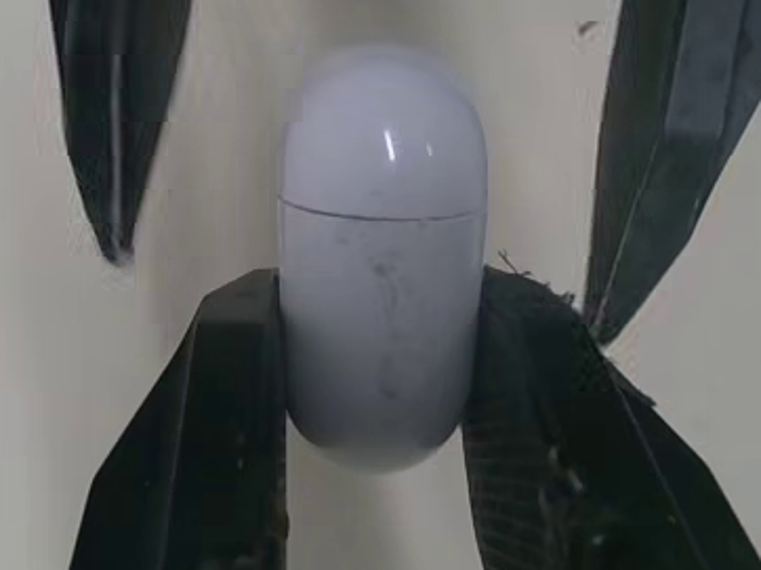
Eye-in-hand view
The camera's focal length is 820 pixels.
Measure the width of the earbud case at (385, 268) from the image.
~2.0 cm

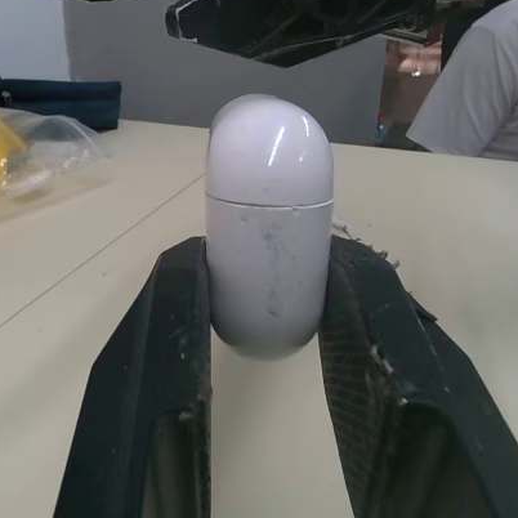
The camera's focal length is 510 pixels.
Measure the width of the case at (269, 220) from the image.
~2.0 cm

